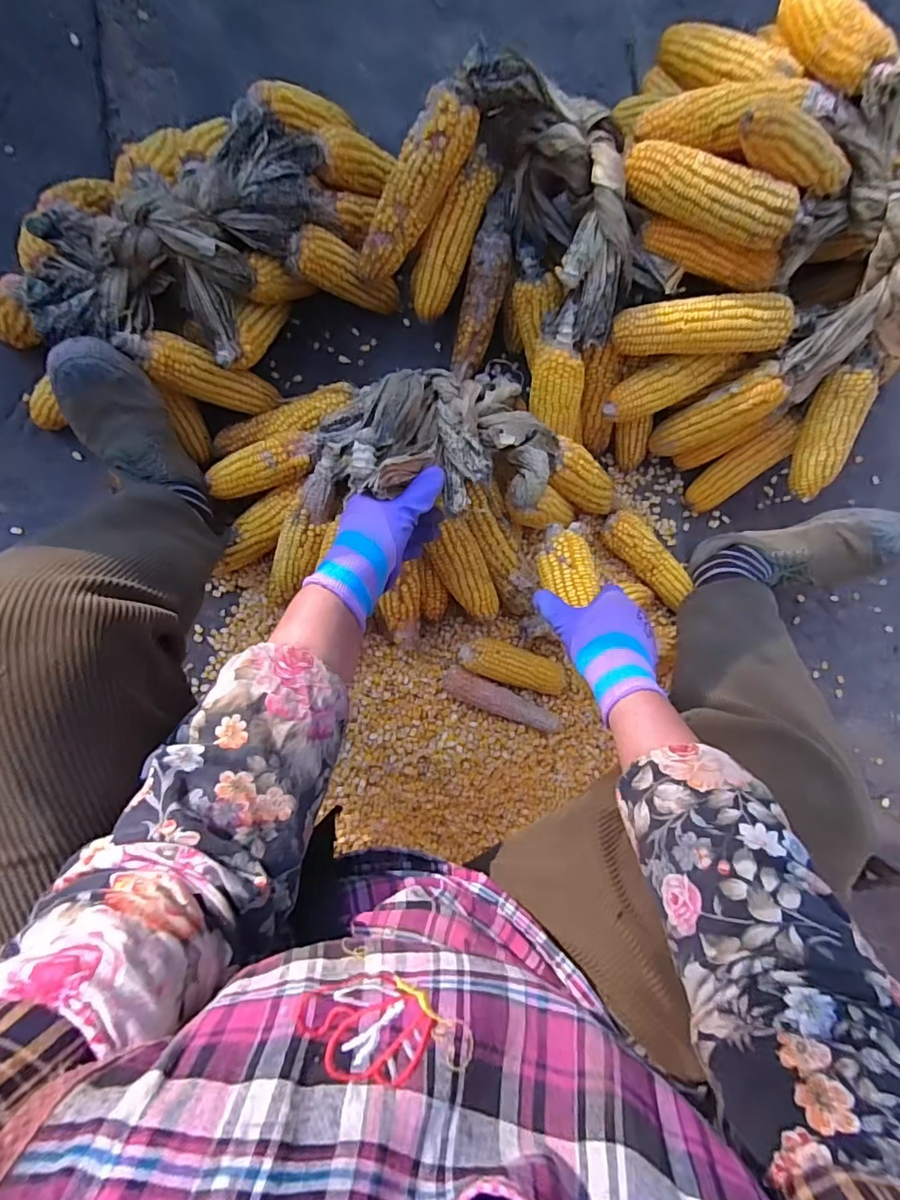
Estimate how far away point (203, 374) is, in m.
0.61
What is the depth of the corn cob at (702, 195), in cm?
52.7
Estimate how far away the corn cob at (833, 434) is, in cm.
64.1
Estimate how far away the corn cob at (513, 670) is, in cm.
68.0
